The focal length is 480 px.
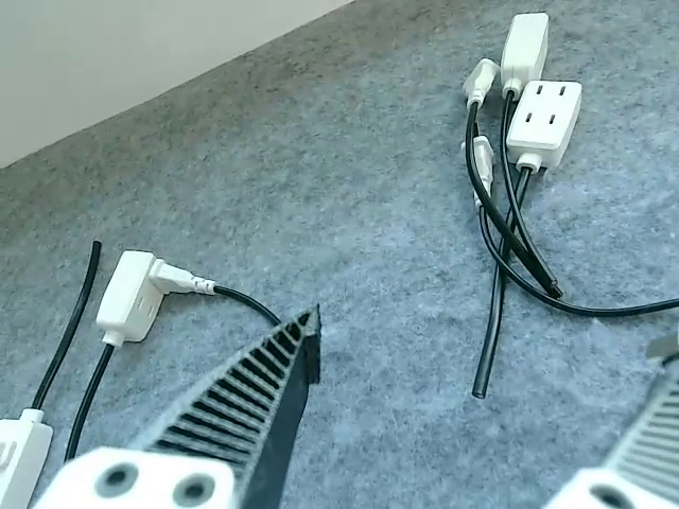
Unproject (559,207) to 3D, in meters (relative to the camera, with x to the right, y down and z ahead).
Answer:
(0.112, -0.024, 0.245)

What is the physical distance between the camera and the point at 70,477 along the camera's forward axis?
0.072m

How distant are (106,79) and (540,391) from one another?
0.416 metres

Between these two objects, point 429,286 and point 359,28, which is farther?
point 359,28

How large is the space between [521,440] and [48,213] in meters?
0.382

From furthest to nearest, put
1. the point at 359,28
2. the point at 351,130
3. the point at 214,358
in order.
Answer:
the point at 359,28, the point at 351,130, the point at 214,358

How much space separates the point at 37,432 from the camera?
257mm

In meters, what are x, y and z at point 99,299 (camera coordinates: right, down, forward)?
(-0.157, 0.029, 0.315)

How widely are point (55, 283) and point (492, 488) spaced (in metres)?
0.308

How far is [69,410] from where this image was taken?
273mm

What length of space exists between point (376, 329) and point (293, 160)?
0.479 feet

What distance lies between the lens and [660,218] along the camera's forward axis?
0.224m

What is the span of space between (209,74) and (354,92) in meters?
0.156

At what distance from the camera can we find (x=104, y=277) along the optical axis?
326 mm

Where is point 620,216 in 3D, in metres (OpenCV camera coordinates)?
(0.135, -0.018, 0.232)

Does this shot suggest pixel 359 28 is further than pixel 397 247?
Yes

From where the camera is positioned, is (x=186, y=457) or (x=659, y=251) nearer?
(x=186, y=457)

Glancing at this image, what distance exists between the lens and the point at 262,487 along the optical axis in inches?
3.46

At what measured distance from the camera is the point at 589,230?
0.764 feet

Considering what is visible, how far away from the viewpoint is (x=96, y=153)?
0.417m

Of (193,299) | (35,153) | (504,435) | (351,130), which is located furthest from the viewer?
(35,153)

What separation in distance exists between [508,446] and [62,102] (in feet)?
1.453

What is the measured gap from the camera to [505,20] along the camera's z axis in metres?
0.342
